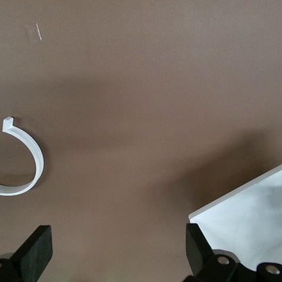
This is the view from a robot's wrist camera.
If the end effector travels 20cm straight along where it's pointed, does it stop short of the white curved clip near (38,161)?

Yes

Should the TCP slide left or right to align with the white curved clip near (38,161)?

Left

